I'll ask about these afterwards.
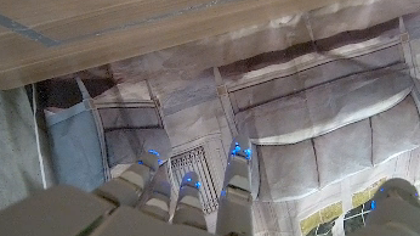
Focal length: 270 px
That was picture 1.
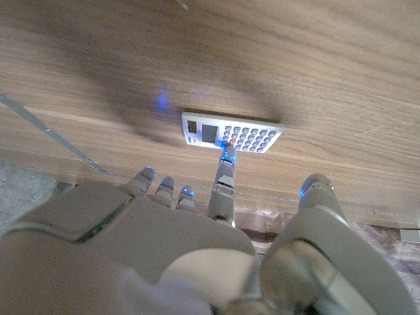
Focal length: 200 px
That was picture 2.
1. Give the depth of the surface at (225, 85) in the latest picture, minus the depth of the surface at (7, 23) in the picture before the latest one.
-8.7 inches
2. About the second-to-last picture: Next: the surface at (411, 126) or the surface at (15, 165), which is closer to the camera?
the surface at (15, 165)
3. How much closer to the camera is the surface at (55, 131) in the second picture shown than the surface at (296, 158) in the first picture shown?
20.1 inches
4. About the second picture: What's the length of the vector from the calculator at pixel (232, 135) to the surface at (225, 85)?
approximately 2.2 inches
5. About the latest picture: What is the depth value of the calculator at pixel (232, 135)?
approximately 6.9 inches
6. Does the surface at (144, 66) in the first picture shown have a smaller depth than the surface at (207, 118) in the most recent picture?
nope
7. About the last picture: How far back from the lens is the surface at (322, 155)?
approximately 8.3 inches
